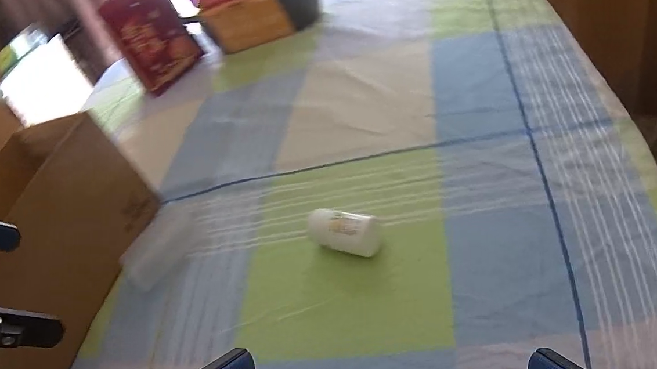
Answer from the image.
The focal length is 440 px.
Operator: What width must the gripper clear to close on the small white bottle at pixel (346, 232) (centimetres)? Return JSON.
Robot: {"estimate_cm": 2.7}
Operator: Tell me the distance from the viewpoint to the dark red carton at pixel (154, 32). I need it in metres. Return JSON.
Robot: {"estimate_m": 0.496}
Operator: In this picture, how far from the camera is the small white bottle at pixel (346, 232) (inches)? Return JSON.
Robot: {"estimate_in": 11.2}
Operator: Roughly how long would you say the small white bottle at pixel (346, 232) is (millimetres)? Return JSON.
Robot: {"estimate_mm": 54}
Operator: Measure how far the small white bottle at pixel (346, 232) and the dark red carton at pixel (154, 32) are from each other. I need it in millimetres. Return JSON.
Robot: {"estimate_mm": 471}
